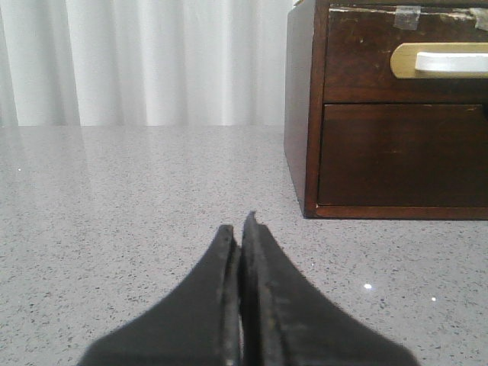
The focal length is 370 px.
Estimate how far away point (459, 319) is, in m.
0.24
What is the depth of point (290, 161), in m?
0.49
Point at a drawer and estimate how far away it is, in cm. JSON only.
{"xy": [400, 155], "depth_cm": 34.9}
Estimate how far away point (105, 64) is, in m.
0.74
